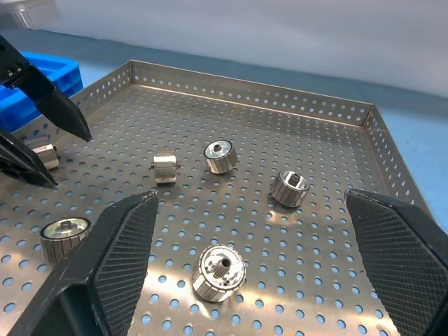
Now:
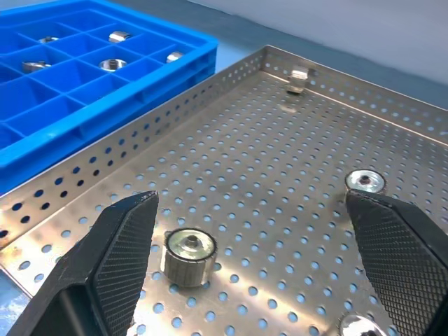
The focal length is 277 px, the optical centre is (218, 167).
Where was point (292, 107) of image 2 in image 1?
[163, 108]
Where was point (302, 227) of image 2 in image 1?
[174, 198]
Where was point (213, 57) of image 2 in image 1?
[76, 77]
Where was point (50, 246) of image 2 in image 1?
out of view
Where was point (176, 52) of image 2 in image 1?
hidden
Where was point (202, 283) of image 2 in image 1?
hidden
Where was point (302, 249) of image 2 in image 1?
[175, 213]
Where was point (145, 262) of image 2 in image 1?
on the gripper
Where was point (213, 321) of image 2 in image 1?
hidden
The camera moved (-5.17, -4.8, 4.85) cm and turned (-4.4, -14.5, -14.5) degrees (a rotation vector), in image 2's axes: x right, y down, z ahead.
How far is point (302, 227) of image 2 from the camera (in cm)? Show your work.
Match in image 1: (174, 198)
Lens distortion: small
Corrected for the turn = (174, 198) rotated by (4.4, 14.5, 14.5) degrees = (240, 173)
Parallax in x = 240 − 302 = -62 px
Pixels from centre = 240 − 218 = 22 px
Depth = (focal length × move right − pixels from centre × move ahead) / parallax = (277 × (-5.17) − 22 × 4.85) / (-62) = (-1432.09 − 106.7) / (-62) = -1538.79 / (-62) = 24.8 cm
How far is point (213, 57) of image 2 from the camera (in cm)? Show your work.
Match in image 1: (76, 77)
Lens distortion: small
Corrected for the turn = (76, 77) rotated by (4.4, 14.5, 14.5) degrees = (180, 38)
Parallax in x = 180 − 213 = -33 px
Pixels from centre = 180 − 218 = -38 px
Depth = (focal length × move right − pixels from centre × move ahead) / parallax = (277 × (-5.17) − (-38) × 4.85) / (-33) = (-1432.09 − (-184.3)) / (-33) = -1247.79 / (-33) = 37.8 cm
